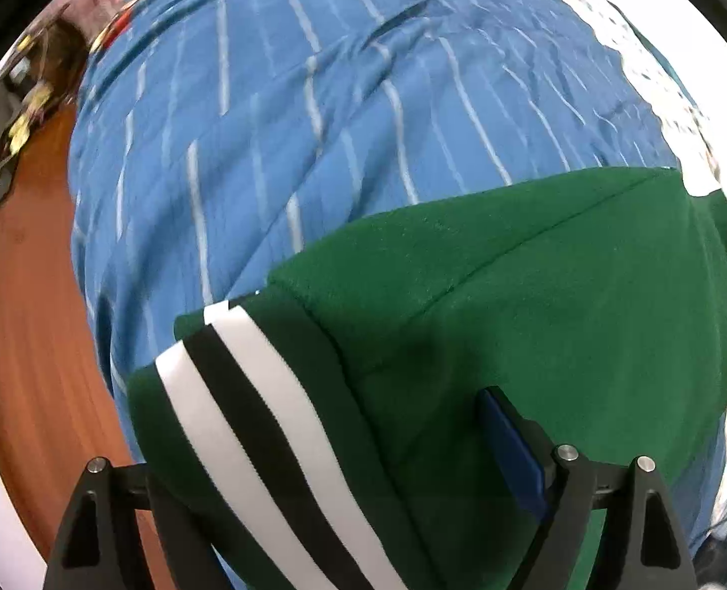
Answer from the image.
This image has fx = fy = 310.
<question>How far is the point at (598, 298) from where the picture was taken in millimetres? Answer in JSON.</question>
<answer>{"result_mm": 131}</answer>
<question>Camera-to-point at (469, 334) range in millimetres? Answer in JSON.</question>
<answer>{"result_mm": 112}</answer>
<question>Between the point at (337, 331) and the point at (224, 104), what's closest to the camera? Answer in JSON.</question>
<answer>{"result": "point at (337, 331)"}</answer>
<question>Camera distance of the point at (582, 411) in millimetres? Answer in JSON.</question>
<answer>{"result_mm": 116}</answer>
